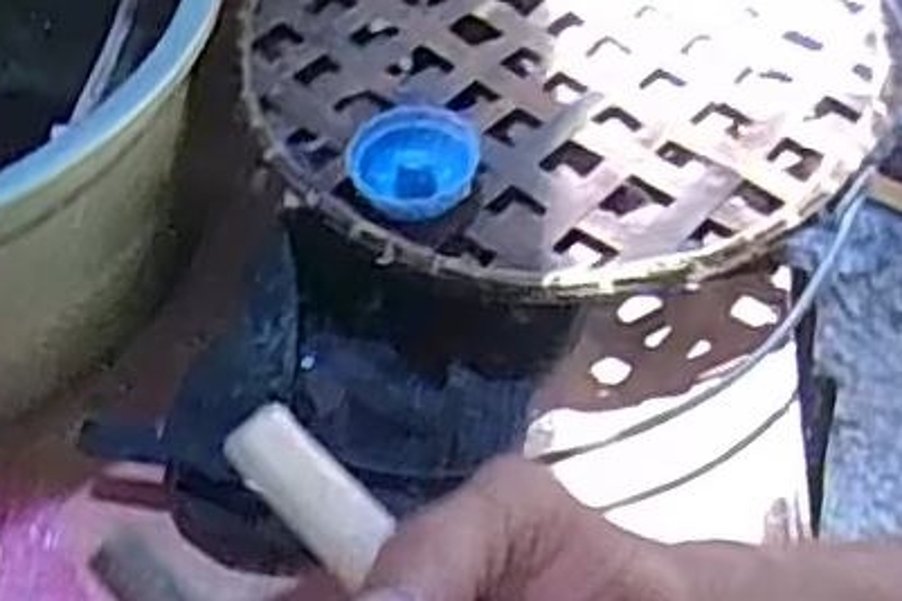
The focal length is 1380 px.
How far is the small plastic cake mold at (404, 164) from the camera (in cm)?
67.5
